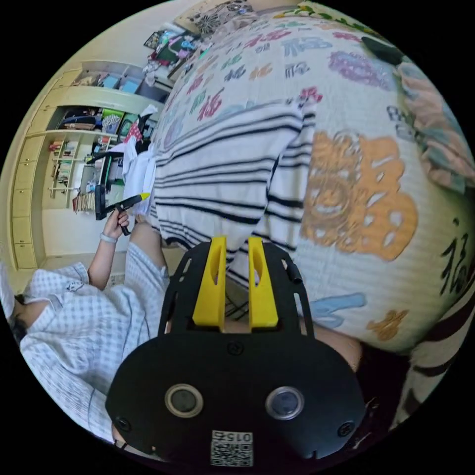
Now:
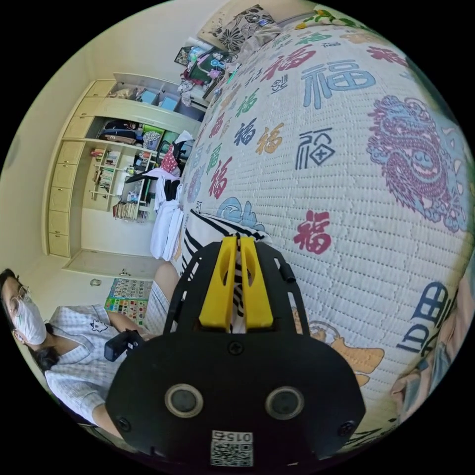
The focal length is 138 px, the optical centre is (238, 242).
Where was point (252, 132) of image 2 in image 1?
[242, 71]
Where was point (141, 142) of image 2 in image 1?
[100, 127]
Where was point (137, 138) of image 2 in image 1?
[97, 123]
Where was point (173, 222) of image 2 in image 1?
[148, 173]
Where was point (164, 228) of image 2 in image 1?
[138, 179]
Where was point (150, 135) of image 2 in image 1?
[110, 119]
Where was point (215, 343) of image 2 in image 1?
on the gripper
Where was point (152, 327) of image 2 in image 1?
[134, 290]
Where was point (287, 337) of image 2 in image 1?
on the gripper
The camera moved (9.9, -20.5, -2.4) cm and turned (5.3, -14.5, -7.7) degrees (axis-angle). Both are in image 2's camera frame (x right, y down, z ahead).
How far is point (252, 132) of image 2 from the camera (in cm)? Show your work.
Match in image 1: (242, 71)
Lens distortion: too large to triangulate
Estimated depth ~ 25.2 cm
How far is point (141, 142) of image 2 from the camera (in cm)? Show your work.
Match in image 1: (100, 127)
Lens distortion: too large to triangulate
Estimated depth ~ 165.9 cm
